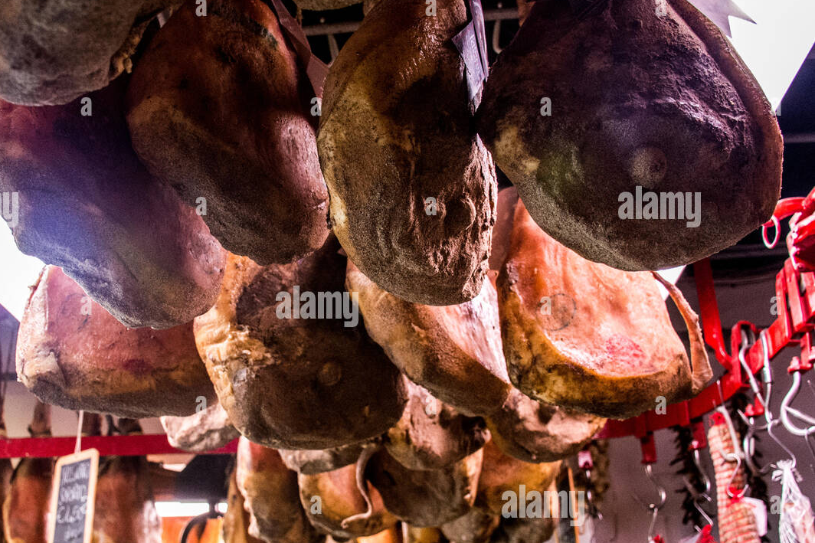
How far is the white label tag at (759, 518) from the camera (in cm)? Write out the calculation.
Edge pixels: (745, 496), (764, 536)
True size: about 16.4 cm
Size in the image = sqrt((764 - 745)^2 + (536 - 496)^2) = 44 px
Focal length: about 720 px
Depth = focal length * true size / size in the image = 720 * 16.4 / 44 = 268.4 cm
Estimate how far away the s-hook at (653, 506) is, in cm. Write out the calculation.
Edge pixels: (646, 463), (651, 539)
True size: about 38.1 cm
Size in the image = sqrt((651 - 646)^2 + (539 - 463)^2) = 76 px
Depth = focal length * true size / size in the image = 720 * 38.1 / 76 = 360.9 cm
